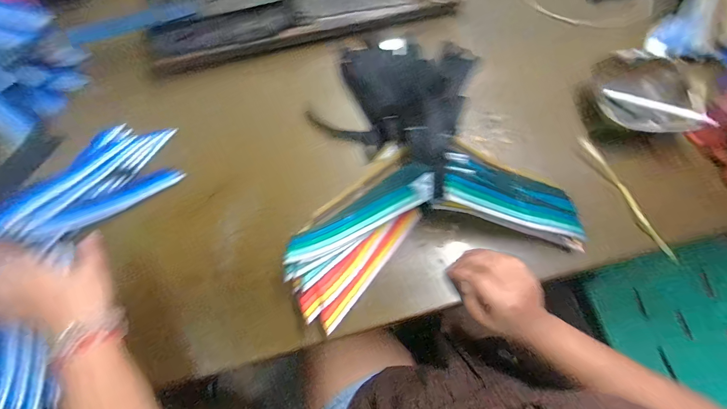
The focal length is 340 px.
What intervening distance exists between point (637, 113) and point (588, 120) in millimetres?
59

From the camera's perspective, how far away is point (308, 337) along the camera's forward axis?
39.9cm

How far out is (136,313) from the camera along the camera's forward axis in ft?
1.24

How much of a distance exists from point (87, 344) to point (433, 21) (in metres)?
0.62

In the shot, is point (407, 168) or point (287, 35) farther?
point (287, 35)

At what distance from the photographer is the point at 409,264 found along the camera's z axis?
71.3 cm

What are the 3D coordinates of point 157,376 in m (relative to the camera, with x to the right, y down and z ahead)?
(-0.219, 0.183, 0.357)

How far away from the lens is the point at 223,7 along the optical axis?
524 millimetres

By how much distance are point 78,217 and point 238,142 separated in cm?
25.5

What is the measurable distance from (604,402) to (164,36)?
2.440ft

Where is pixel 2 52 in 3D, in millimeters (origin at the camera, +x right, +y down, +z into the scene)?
(-535, -225, 498)

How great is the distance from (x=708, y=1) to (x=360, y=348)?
73.2cm

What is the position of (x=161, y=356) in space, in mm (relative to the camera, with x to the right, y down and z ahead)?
(-221, 166, 368)

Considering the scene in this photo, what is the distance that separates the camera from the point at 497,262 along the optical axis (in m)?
0.38

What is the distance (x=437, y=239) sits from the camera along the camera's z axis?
432mm

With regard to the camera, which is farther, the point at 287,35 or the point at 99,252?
the point at 287,35

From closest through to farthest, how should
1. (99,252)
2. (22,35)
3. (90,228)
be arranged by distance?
(99,252)
(90,228)
(22,35)

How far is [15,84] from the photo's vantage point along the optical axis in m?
0.52

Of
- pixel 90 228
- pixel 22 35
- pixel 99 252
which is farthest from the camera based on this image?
pixel 22 35

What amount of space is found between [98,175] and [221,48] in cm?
26.5

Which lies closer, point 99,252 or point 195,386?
point 195,386

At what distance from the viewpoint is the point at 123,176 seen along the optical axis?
18.59 inches

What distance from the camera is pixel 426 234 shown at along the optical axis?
43.1cm
